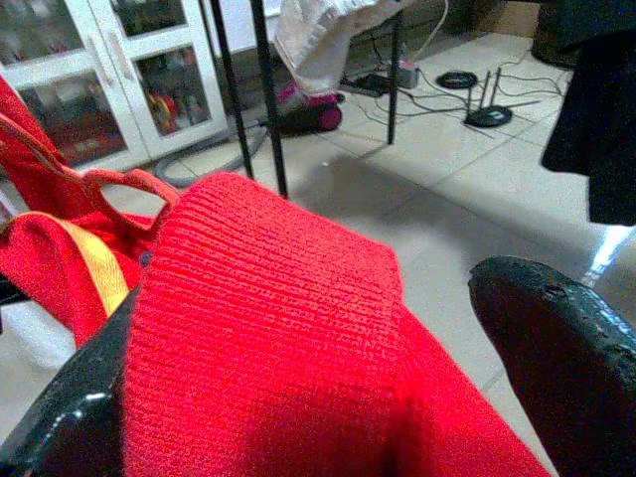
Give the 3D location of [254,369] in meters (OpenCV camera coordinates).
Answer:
(-0.010, 0.022, 0.064)

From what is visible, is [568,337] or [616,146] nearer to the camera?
[568,337]

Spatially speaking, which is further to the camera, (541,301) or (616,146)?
(616,146)

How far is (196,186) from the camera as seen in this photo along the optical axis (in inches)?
2.87

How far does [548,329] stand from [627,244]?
1.196m

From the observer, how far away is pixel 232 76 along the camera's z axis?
106.8 centimetres

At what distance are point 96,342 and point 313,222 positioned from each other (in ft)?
0.151

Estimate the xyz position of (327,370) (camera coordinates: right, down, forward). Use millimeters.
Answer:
(2, 23, 67)

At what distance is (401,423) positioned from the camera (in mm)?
71

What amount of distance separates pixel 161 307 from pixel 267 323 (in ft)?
0.056

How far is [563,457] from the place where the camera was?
0.236 ft

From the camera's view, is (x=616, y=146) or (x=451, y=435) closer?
(x=451, y=435)

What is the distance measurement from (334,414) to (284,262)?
2.7cm

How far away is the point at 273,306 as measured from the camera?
6.7 centimetres

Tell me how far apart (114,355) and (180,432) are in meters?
0.017

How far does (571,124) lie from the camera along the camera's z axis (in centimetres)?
54.7

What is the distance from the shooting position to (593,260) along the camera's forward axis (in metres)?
0.981

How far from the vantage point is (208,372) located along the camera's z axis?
6.2 cm

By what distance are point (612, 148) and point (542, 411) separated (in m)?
0.576

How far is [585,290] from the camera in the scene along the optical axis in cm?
7.5

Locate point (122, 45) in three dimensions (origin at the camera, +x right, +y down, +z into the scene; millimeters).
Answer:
(-640, -630, 1309)
